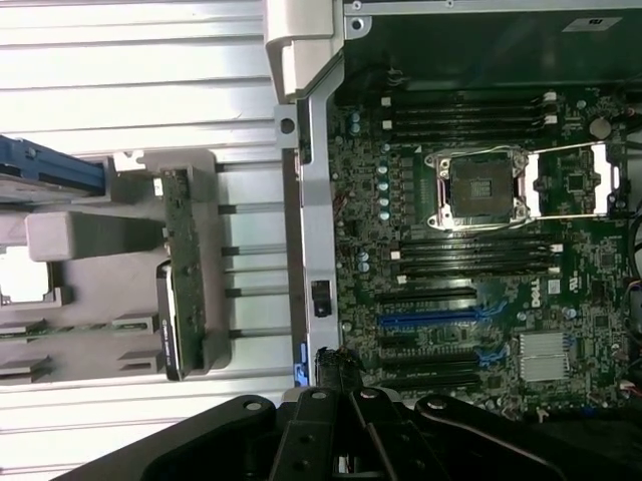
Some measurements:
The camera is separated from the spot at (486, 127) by 36 centimeters.
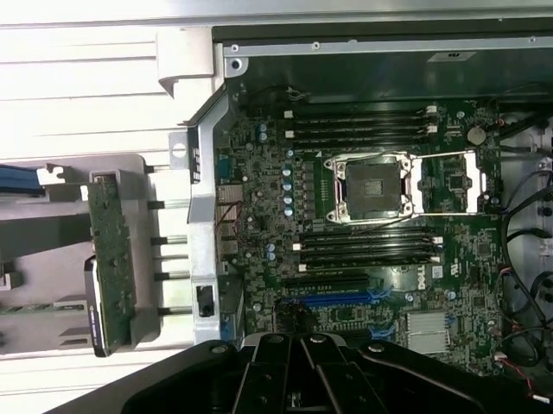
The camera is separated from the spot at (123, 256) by 33 centimeters.
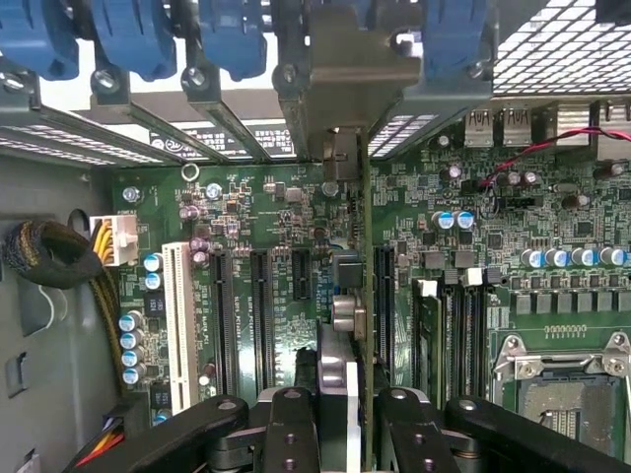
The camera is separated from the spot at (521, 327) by 20 centimeters.
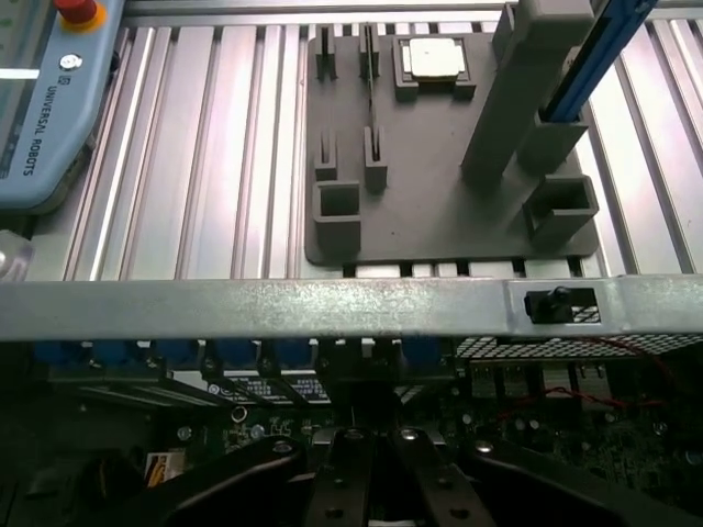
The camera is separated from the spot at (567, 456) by 24 centimeters.
